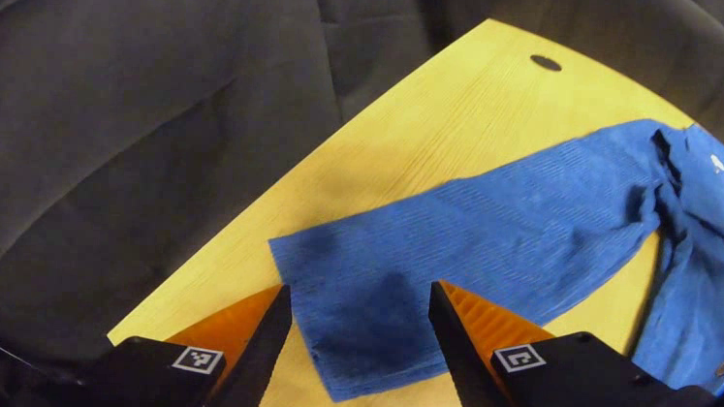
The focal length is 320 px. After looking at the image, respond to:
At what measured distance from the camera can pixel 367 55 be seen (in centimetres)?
68.4

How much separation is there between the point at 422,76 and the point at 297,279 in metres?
0.297

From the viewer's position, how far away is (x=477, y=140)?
0.272 m

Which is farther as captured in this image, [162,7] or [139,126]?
[139,126]

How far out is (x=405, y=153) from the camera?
0.260m

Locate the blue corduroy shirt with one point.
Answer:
(560, 224)

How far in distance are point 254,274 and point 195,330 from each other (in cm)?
10.0

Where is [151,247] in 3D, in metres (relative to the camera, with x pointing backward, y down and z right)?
(-0.602, 0.127, -0.492)

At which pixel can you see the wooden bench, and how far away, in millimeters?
[415, 127], 281 millimeters

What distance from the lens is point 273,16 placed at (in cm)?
49.1

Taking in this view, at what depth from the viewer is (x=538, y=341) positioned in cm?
8.9

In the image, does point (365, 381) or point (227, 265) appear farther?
point (227, 265)

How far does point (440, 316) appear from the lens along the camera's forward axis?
5.10 inches

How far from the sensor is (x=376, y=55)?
0.687 metres

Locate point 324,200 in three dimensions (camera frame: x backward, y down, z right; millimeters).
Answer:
(-232, -3, -28)

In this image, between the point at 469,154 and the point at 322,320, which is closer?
the point at 322,320

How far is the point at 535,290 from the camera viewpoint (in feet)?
0.587

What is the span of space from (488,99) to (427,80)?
76 millimetres

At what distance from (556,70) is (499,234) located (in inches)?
15.01
